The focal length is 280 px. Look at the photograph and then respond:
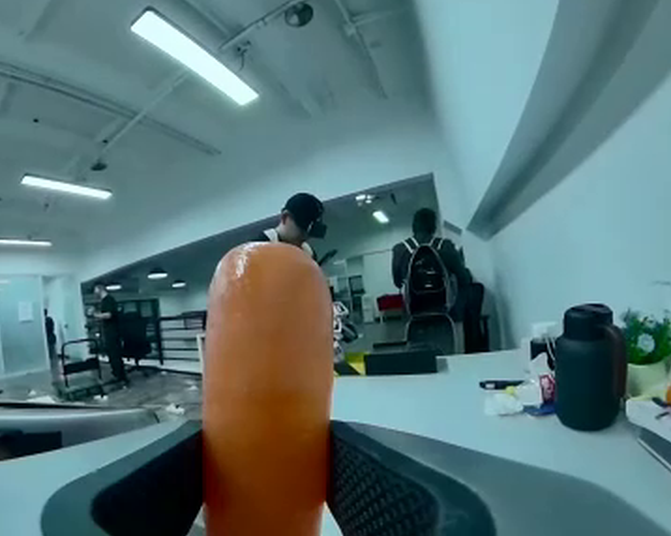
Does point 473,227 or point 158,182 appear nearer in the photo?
point 473,227

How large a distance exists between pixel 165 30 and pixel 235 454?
83.57 inches

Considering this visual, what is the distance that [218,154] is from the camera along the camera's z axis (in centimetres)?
361.3

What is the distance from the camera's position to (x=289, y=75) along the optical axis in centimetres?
244.1

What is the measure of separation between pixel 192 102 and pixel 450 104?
100.12 inches

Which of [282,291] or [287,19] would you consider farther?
[287,19]

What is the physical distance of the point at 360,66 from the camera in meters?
2.589

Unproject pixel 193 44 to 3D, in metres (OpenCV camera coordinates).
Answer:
(-0.834, -1.487, 1.412)

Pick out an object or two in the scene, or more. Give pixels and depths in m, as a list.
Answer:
- food (267, 448): 0.079 m

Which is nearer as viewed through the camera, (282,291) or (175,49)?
(282,291)

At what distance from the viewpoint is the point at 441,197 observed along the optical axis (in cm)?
279.2

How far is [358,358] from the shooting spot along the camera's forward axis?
106.4 cm

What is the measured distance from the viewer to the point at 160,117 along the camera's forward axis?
8.519 ft

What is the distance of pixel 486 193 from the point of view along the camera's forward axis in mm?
1517

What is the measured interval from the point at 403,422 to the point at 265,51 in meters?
2.798

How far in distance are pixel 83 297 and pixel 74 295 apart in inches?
11.51

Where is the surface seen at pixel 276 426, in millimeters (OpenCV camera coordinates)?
(-17, 50, 80)

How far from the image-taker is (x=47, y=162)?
2.561 m
